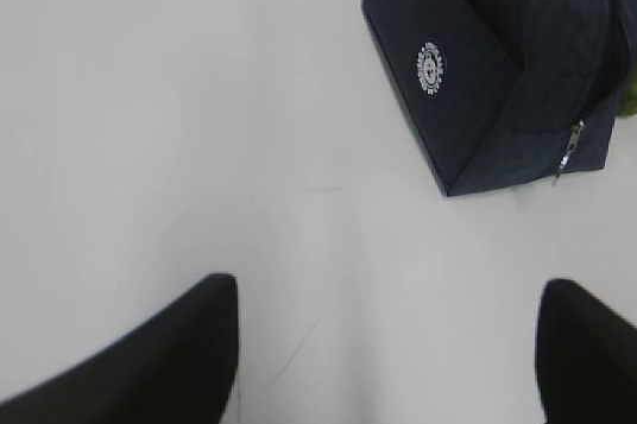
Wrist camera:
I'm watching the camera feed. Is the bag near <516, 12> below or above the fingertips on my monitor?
above
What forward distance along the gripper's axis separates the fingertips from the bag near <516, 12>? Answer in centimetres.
9.7 cm
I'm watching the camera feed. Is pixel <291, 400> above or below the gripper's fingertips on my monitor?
below
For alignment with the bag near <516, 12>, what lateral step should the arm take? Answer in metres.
0.042 m to the right
